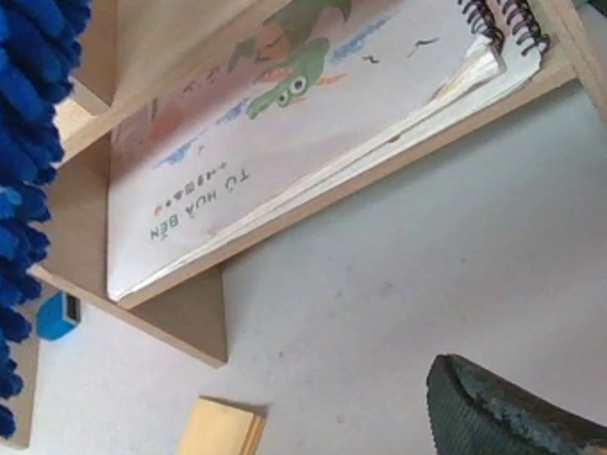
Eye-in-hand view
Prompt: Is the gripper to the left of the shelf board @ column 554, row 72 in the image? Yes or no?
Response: yes

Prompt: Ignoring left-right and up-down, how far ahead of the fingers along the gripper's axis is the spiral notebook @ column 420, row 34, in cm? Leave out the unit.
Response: 26.6

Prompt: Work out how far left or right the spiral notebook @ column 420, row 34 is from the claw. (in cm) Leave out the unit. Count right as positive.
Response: 10.8

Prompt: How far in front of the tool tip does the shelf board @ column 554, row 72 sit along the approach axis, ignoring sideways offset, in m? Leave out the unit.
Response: 0.213

